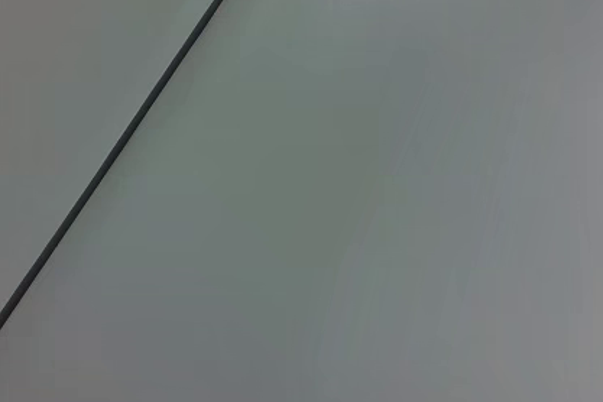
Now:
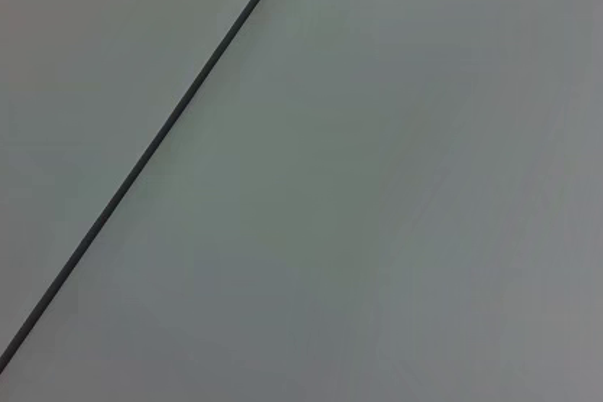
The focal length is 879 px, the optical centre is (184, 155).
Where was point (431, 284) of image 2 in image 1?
[374, 326]
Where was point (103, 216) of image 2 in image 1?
[37, 265]
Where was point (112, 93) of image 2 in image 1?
[45, 137]
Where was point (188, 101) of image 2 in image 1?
[125, 144]
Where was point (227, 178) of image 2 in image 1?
[166, 222]
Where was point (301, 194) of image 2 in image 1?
[242, 237]
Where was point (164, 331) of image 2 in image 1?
[101, 385]
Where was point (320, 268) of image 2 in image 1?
[262, 313]
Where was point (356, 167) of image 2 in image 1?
[296, 207]
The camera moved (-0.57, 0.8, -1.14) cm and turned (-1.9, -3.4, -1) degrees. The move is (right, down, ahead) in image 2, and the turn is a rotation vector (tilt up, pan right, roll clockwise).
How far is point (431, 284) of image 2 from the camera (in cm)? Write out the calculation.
Match in image 1: (374, 326)
Lens distortion: small
Corrected for the turn = (374, 326) rotated by (1.9, 3.4, 1) degrees = (425, 302)
Shift in y = 302 - 284 = 18 px
Pixels from centre = 302 - 155 = 147 px
Depth = (focal length * move down - pixels from centre * move ahead) / shift = (879 * 0.8 - 147 * (-1.14)) / 18 = (703.2 - (-167.58)) / 18 = 870.78 / 18 = 48.4 cm
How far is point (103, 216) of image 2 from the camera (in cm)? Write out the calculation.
Match in image 1: (37, 265)
Lens distortion: small
Corrected for the turn = (37, 265) rotated by (1.9, 3.4, 1) degrees = (89, 233)
Shift in y = 233 - 216 = 17 px
Pixels from centre = 233 - 155 = 78 px
Depth = (focal length * move down - pixels from centre * move ahead) / shift = (879 * 0.8 - 78 * (-1.14)) / 17 = (703.2 - (-88.92)) / 17 = 792.12 / 17 = 46.6 cm
